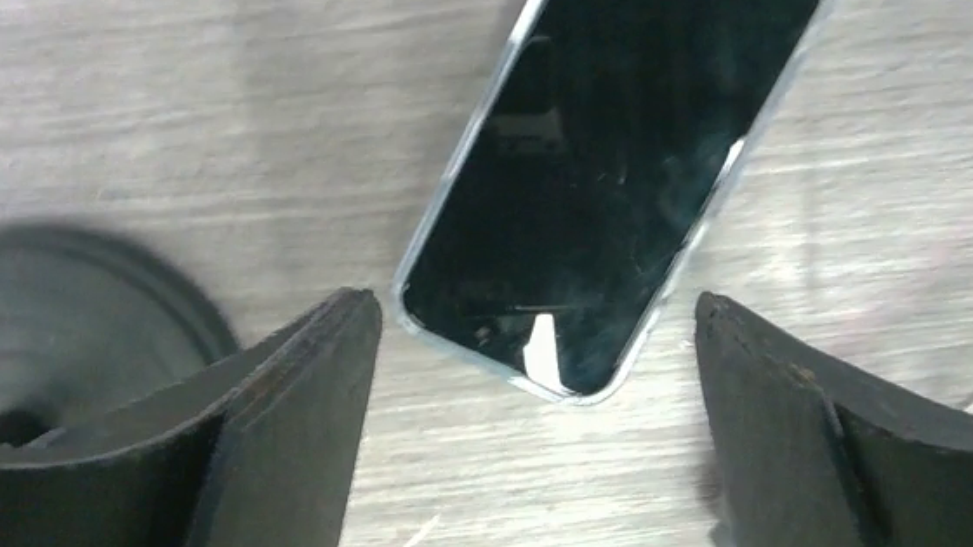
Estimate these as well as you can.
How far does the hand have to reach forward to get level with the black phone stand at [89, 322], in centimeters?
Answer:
1.9 centimeters
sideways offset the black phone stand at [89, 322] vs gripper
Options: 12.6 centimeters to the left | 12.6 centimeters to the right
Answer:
12.6 centimeters to the left
